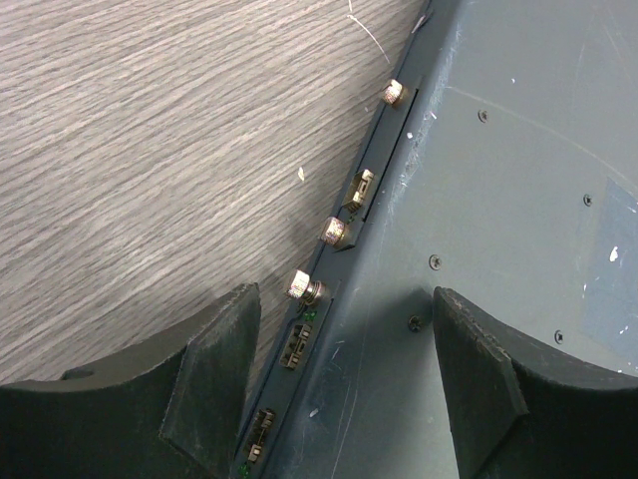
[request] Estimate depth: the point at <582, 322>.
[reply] 0.178 m
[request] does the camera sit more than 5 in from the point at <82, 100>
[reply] yes
